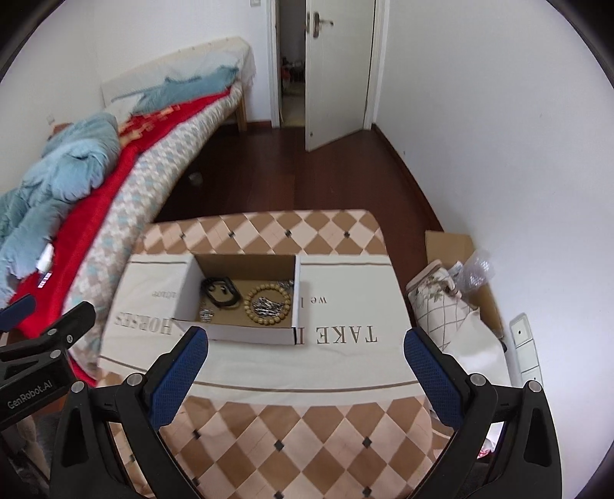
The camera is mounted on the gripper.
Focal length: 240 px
**Question:** Distance from camera to the point at (252, 334): does it exceed 29 inches?
**Answer:** No.

**Question:** I'm wondering how far the point at (384, 203) is from the point at (348, 285). [inches]
**Answer:** Best guess: 39.6 inches.

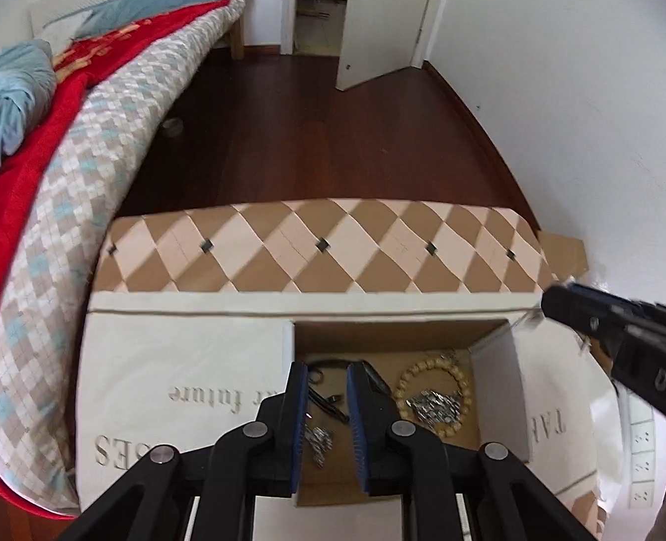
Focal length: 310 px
**Question:** Distance from camera to the point at (223, 383): does it exceed 17 inches?
**Answer:** No.

**Question:** I'm wondering how far the point at (223, 383) is from the point at (206, 75). [inches]
**Answer:** Best guess: 70.4 inches.

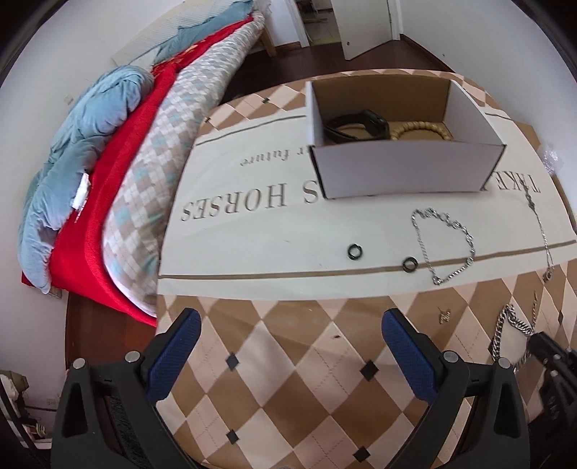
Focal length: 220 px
**Question:** Distance from camera to the point at (246, 382): does it exceed 4 inches?
**Answer:** Yes.

**Question:** I'm wondering how far the point at (154, 226) is from the point at (251, 411). [inches]
**Answer:** Best guess: 12.5 inches.

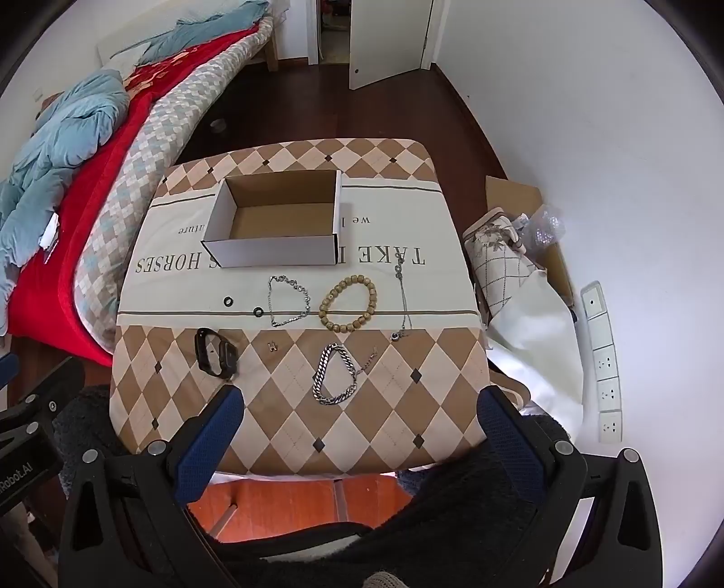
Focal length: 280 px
**Question:** Distance from camera to the point at (402, 218): does it exceed 20 inches?
**Answer:** No.

**Question:** I'm wondering how far the point at (337, 263) is from the point at (440, 262). [inches]
**Answer:** Best guess: 5.9 inches.

